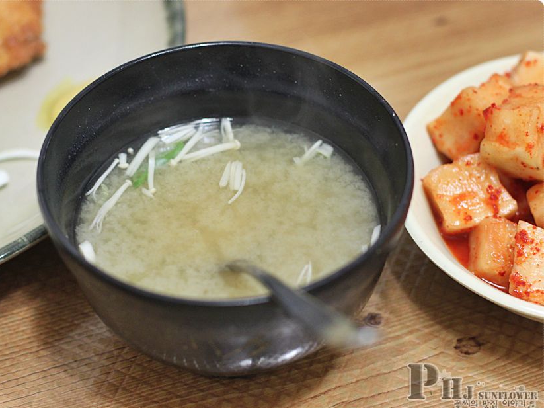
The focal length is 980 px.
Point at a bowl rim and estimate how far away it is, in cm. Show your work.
Location: (225, 302)
Opposite edges: (39, 196), (412, 170)
Apparent span = √((412 − 39)² + (196 − 170)²) = 374 px
Actual span ≈ 10.5 cm
Depth = focal length × actual span ÷ apparent span = 980 × 10.5 ÷ 374 = 27.5 cm
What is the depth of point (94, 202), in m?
0.332
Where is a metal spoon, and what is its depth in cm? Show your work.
Location: (311, 311)
Opposite edges: (231, 262), (369, 344)
Apparent span = √((369 − 231)² + (344 − 262)²) = 161 px
Actual span ≈ 4.2 cm
Depth = focal length × actual span ÷ apparent span = 980 × 4.2 ÷ 161 = 25.6 cm
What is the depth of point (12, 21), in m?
0.452
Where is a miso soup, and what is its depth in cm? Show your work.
Location: (213, 227)
Opposite edges: (78, 222), (372, 198)
Apparent span = √((372 − 78)² + (222 − 198)²) = 295 px
Actual span ≈ 9.7 cm
Depth = focal length × actual span ÷ apparent span = 980 × 9.7 ÷ 295 = 32.2 cm
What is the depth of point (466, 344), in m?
0.332
